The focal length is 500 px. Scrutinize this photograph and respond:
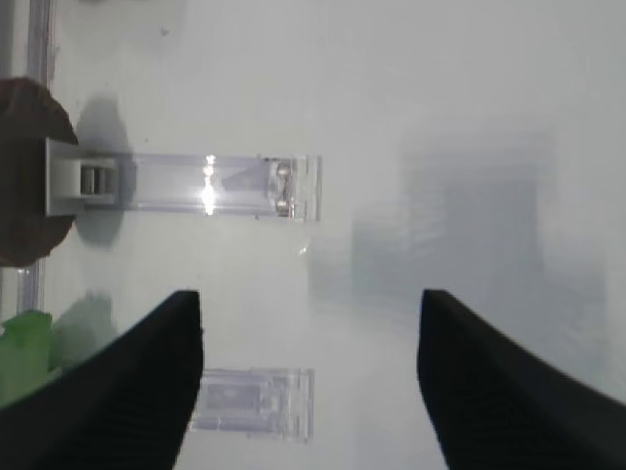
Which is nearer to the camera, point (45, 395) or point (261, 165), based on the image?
point (45, 395)

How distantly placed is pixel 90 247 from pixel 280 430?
6.21 inches

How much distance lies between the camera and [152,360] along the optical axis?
0.294ft

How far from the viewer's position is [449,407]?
0.102 m

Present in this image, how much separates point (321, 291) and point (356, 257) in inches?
1.13

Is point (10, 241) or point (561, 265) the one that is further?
point (561, 265)

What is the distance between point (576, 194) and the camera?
0.286 m

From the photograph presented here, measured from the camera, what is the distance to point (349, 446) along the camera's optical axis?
0.992ft

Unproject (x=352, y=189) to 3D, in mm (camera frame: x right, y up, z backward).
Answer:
(23, 26, -292)

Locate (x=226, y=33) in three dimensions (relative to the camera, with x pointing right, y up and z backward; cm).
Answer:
(-5.0, 11.8, -29.0)

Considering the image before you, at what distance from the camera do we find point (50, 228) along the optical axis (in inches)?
10.32

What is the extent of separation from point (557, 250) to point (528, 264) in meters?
0.018

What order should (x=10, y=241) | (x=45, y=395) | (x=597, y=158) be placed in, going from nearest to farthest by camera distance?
(x=45, y=395), (x=10, y=241), (x=597, y=158)

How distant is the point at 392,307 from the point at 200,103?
0.541 ft

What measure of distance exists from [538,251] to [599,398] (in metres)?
0.232

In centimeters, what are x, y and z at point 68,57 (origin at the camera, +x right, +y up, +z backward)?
(-14.5, 10.5, -29.6)

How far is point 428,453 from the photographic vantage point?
0.300m

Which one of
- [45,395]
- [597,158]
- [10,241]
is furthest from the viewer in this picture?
[597,158]

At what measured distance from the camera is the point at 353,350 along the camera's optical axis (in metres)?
0.298

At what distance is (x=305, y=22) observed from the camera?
0.287 m

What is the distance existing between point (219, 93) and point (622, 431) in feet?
0.884

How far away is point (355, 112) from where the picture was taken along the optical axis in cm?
28.9

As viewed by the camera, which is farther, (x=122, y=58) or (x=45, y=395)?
(x=122, y=58)
